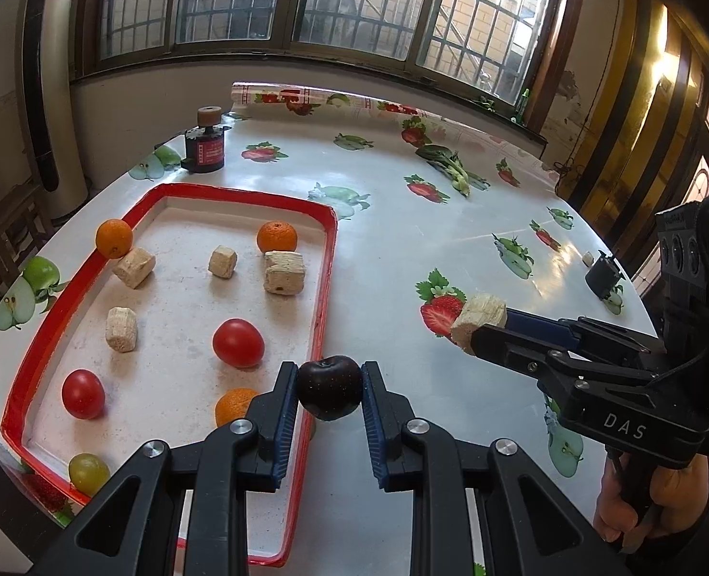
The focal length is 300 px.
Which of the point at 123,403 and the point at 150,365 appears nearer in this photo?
the point at 123,403

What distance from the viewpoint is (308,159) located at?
43.7 centimetres

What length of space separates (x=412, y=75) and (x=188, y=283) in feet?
4.690

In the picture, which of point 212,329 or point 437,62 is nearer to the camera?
point 212,329

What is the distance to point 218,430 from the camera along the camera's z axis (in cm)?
7.1

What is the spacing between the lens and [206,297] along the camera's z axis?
217 mm

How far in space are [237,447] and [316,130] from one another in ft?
2.032

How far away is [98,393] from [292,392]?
139 millimetres

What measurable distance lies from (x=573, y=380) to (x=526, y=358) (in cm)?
3.1

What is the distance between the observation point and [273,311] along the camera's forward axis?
0.225m

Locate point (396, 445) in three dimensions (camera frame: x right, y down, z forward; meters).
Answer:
(0.013, 0.044, 0.075)

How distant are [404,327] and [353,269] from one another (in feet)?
0.249

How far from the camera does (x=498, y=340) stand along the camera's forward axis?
142 mm

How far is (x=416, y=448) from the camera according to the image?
7.4cm

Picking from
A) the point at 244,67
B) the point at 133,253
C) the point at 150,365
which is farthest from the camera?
the point at 244,67

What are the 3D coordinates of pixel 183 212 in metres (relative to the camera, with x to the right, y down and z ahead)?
(-0.190, -0.087, 0.283)

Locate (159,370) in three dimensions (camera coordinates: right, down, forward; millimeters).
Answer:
(-132, 57, 165)

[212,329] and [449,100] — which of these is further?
[449,100]

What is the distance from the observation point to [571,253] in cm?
47.9

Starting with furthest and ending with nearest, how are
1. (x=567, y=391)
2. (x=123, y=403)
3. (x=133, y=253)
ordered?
(x=133, y=253) > (x=123, y=403) > (x=567, y=391)

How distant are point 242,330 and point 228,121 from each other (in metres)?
0.527

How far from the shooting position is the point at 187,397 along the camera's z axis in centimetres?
16.0

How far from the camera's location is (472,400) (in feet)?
0.701
